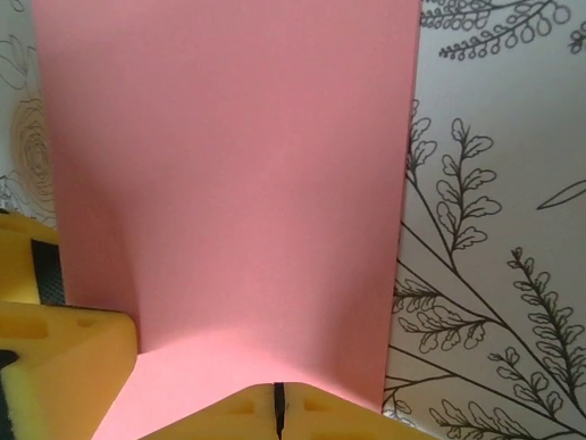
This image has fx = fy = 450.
[INFO] dist the surface at column 388, row 432 to the paper at column 237, row 157 (centimetres): 6.2
[INFO] the surface at column 236, row 398 observed depth (centimetres): 8.1
[INFO] estimated 3D distance, the surface at column 269, row 287 to the surface at column 420, row 180 (centimetres): 4.1
[INFO] estimated depth of the paper at column 237, row 157 (centimetres): 9.8
[INFO] the surface at column 75, row 247 distance to camera (centimetres): 12.1
[INFO] depth of the surface at column 388, row 432 (centimetres): 6.9
[INFO] sensor-to-surface at column 78, row 180 distance (centimetres): 11.7
[INFO] range to the surface at column 420, row 180 (centimetres): 8.2
